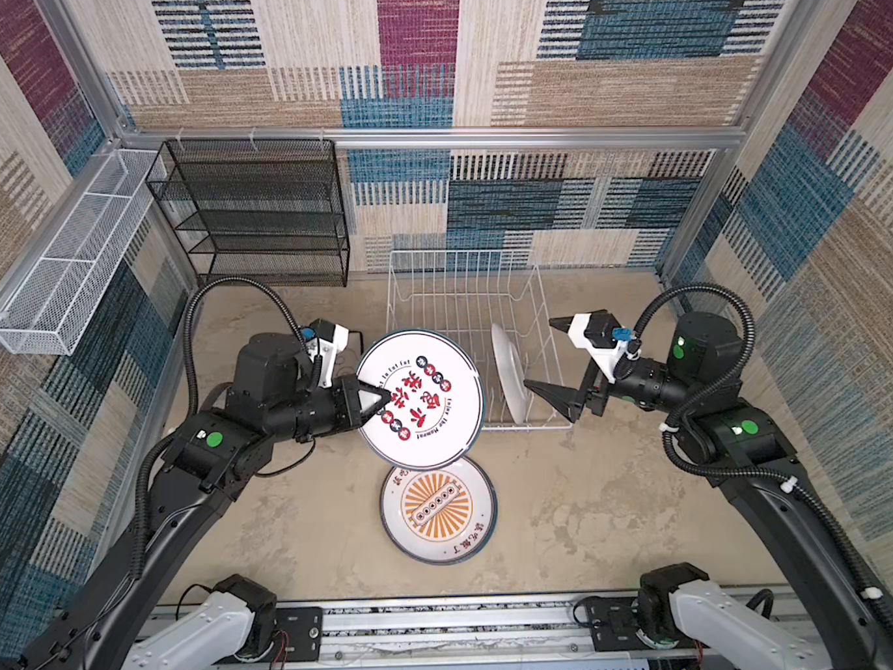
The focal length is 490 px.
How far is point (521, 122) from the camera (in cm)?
96.5
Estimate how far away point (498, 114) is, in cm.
95.2
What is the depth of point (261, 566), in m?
0.81
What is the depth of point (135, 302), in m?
1.02
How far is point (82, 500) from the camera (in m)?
0.84
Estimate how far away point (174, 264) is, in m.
1.18
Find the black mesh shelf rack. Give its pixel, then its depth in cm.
(247, 213), 111.7 cm
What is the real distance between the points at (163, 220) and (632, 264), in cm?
112.9
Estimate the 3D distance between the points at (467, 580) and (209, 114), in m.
0.94
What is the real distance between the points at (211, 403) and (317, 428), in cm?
12.6
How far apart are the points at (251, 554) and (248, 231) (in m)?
0.70
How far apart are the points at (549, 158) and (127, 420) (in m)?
1.01
